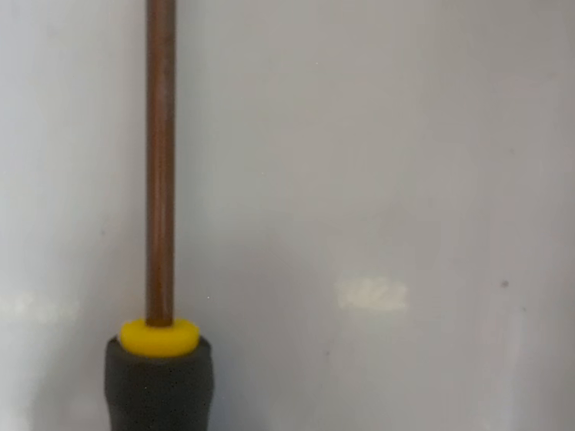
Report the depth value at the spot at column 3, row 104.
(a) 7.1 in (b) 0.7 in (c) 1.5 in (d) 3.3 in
(d) 3.3 in
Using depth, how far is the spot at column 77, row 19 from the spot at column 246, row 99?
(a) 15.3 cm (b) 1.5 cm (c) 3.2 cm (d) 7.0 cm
(c) 3.2 cm
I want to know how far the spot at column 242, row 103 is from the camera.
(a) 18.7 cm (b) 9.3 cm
(b) 9.3 cm
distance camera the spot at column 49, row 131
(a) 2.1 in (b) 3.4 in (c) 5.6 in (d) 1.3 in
(b) 3.4 in
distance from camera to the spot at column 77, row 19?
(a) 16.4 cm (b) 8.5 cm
(b) 8.5 cm
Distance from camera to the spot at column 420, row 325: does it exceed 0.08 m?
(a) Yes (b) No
(a) Yes
